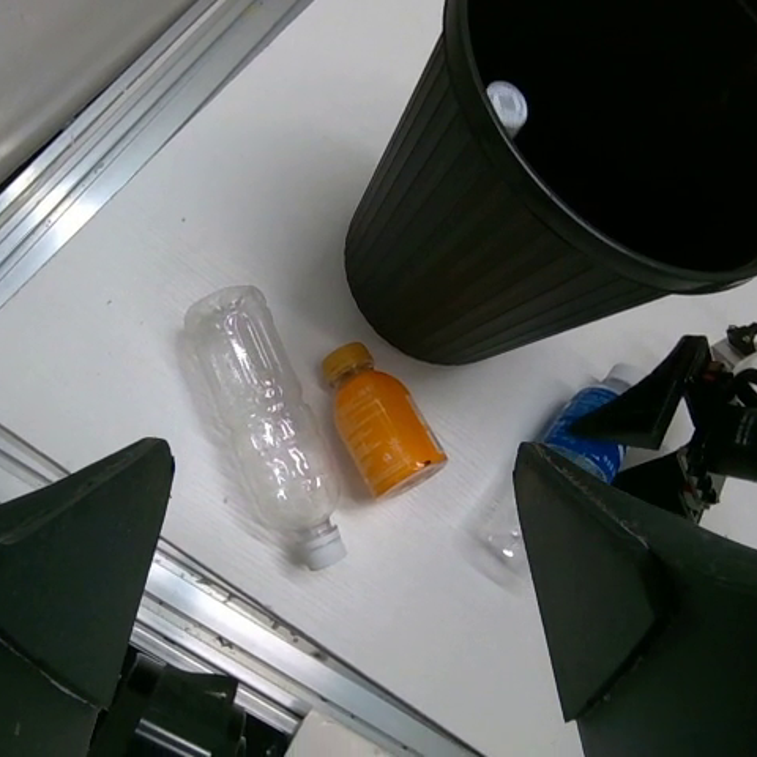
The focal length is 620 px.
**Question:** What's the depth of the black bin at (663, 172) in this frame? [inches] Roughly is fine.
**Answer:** ~17 inches

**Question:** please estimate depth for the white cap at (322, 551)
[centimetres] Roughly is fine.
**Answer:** ~44 centimetres

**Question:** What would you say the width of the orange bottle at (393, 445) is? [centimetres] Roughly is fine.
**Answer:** ~6 centimetres

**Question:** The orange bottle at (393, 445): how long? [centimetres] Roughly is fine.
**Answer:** ~12 centimetres

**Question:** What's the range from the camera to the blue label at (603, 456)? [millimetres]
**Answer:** ~508 millimetres

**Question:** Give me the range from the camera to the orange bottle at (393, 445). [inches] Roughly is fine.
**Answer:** ~17 inches

